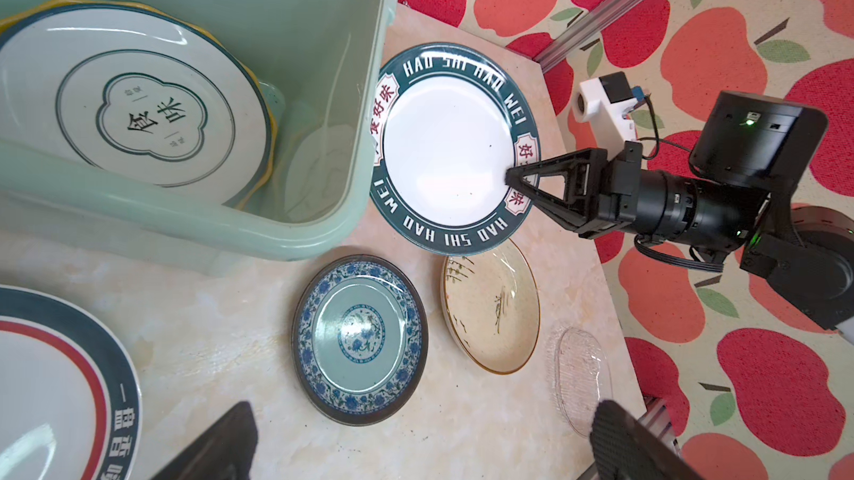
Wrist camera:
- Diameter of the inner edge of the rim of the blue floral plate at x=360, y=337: 0.135 m
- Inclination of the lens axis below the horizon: 49 deg
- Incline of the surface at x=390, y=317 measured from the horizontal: 5 deg
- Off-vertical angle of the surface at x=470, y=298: 88 deg
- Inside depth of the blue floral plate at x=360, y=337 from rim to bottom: 0.012 m
